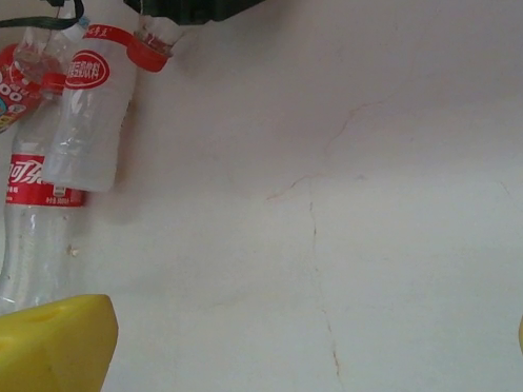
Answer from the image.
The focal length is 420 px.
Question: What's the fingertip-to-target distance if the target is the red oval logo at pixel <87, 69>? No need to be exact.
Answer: 33 centimeters

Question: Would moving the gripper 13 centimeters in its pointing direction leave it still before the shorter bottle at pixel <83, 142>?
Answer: yes

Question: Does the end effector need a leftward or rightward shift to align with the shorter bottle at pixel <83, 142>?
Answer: left

